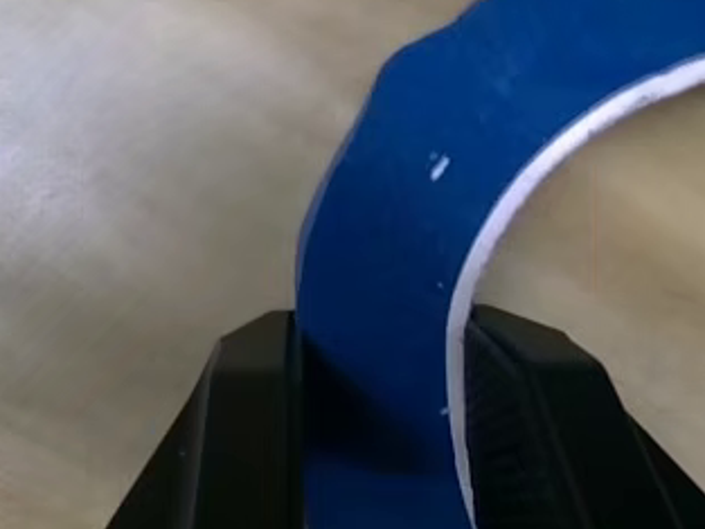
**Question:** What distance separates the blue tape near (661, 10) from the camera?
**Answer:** 104 mm

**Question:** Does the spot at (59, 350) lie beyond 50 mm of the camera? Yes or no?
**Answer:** yes

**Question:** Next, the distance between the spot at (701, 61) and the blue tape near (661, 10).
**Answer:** 8 mm

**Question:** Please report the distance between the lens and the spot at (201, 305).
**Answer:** 105 mm

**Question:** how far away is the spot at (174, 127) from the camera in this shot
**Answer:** 105 mm

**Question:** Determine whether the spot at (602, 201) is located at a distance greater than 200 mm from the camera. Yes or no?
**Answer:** no

